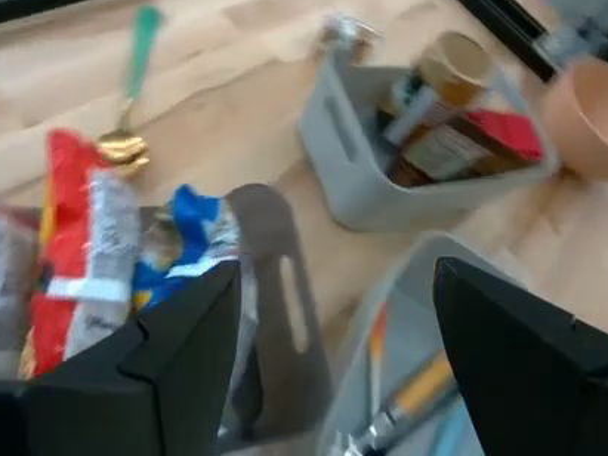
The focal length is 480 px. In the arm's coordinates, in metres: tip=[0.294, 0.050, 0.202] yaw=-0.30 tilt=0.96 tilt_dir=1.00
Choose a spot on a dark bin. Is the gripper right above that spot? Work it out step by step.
Dark bin: pixel (268, 292)
Spot straight below the gripper: (181, 409)
Offset right in the picture ≈ 0.039 m
Offset up in the picture ≈ 0.063 m
Picture right, in the arm's axes = (cos(yaw), sin(yaw)) = (cos(-0.30), sin(-0.30)) = (0.955, -0.296)
Picture up, in the arm's axes = (-sin(yaw), cos(yaw)) = (0.296, 0.955)
Move = offset right * picture right + offset up * picture up = 0.039 * (0.955, -0.296) + 0.063 * (0.296, 0.955) = (0.056, 0.049) m
New position = tip + move = (0.294, 0.050) + (0.056, 0.049) = (0.350, 0.099) m
Length of the move = sqrt(0.056^2 + 0.049^2) = 0.074 m
Lined up (within 0.02 m)? 0.074 >= 0.02, so no
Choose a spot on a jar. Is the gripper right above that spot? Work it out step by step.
Jar: pixel (447, 153)
Spot straight below the gripper: (181, 409)
Offset right in the picture ≈ 0.168 m
Offset up in the picture ≈ 0.180 m
Picture right, in the arm's axes = (cos(yaw), sin(yaw)) = (cos(-0.30), sin(-0.30)) = (0.955, -0.296)
Picture up, in the arm's axes = (-sin(yaw), cos(yaw)) = (0.296, 0.955)
Move = offset right * picture right + offset up * picture up = 0.168 * (0.955, -0.296) + 0.180 * (0.296, 0.955) = (0.214, 0.122) m
New position = tip + move = (0.294, 0.050) + (0.214, 0.122) = (0.508, 0.172) m
Length of the move = sqrt(0.214^2 + 0.122^2) = 0.246 m
Lined up (within 0.02 m)? 0.246 >= 0.02, so no
